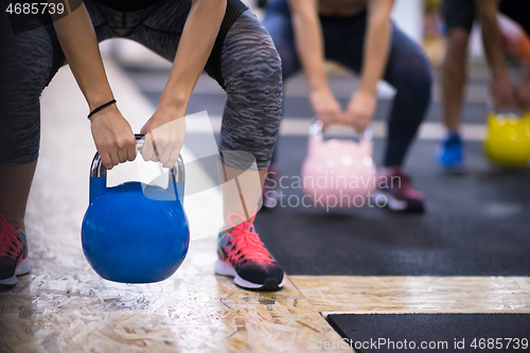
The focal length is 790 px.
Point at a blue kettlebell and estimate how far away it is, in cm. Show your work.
Position in the image: (135, 227)
Endpoints: (136, 136), (137, 282)
Span in pixels = √((137 - 136)² + (282 - 136)²) = 146 px
Physical span ≈ 27.0 cm
Distance = focal length · physical span / span in pixels = 790 · 27.0 / 146 = 146.1 cm
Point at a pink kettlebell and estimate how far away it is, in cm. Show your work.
Position in the image: (338, 170)
Endpoints: (313, 122), (359, 207)
Span in pixels = √((359 - 313)² + (207 - 122)²) = 97 px
Physical span ≈ 26.5 cm
Distance = focal length · physical span / span in pixels = 790 · 26.5 / 97 = 215.8 cm
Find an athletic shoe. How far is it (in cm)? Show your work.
Position in the image: (247, 259)
Endpoints: (228, 216), (272, 289)
Span in pixels = √((272 - 228)² + (289 - 216)²) = 85 px
Physical span ≈ 17.9 cm
Distance = focal length · physical span / span in pixels = 790 · 17.9 / 85 = 166.4 cm
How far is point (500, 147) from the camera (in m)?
2.830
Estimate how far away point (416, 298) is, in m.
1.631
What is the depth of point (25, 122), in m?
1.542
